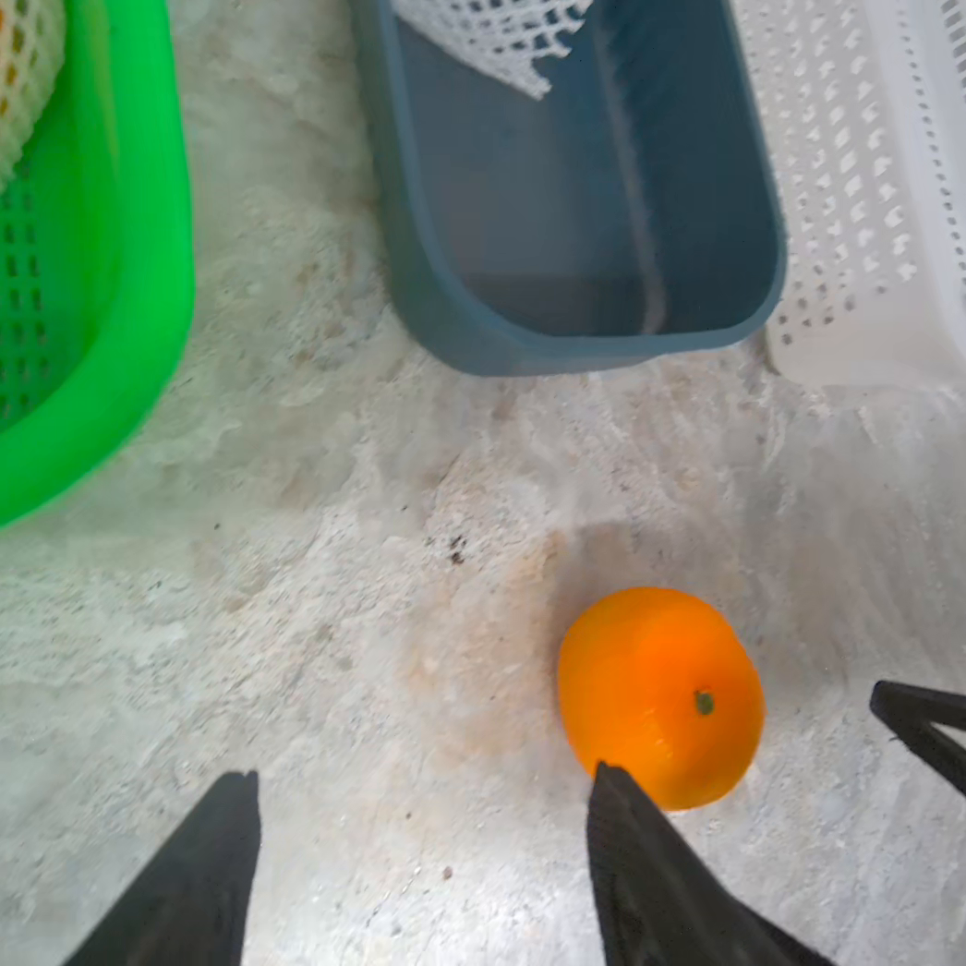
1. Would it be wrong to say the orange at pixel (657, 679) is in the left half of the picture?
yes
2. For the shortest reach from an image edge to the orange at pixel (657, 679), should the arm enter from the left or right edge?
right
